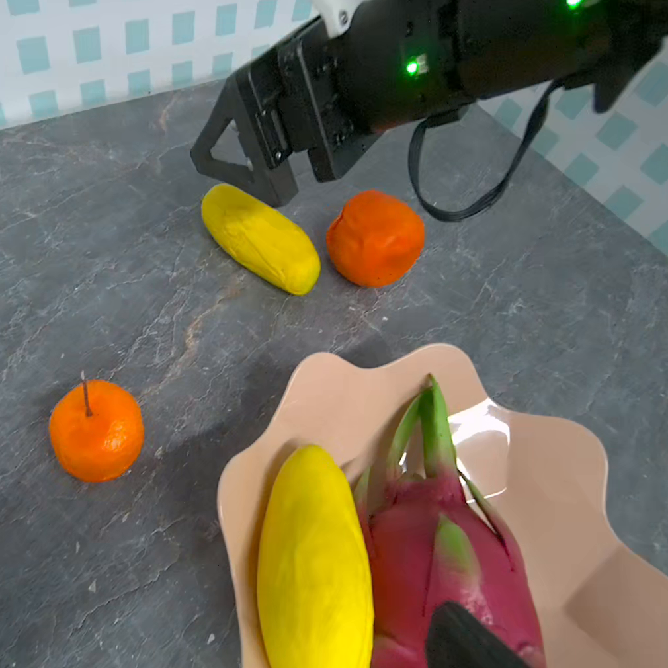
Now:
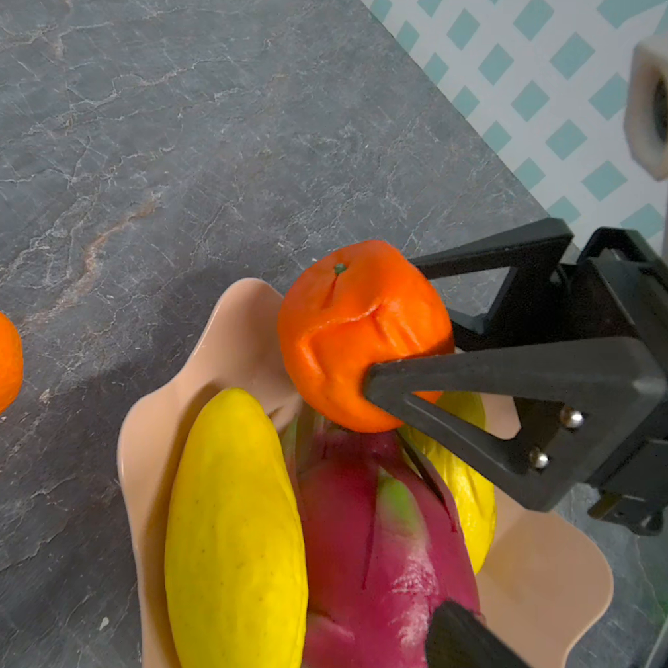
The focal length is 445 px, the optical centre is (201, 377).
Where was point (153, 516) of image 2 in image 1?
[246, 551]
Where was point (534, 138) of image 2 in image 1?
[626, 166]
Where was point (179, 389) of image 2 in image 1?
[265, 446]
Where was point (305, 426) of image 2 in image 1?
[377, 476]
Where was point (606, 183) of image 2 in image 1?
out of view
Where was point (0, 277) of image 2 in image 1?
[122, 360]
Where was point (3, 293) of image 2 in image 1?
[125, 372]
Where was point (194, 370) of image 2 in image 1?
[277, 429]
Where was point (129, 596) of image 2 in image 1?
[230, 618]
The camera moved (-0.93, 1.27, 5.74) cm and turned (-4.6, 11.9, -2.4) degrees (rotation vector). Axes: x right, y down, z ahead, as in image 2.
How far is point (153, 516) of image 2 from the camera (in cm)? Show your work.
Same point in image 1: (246, 551)
Lens distortion: small, but non-square pixels can throw off triangulation
Estimated depth ≈ 18.8 cm
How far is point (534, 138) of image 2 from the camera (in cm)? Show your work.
Same point in image 1: (626, 166)
Lens distortion: small, but non-square pixels can throw off triangulation
Estimated depth ≈ 53.6 cm
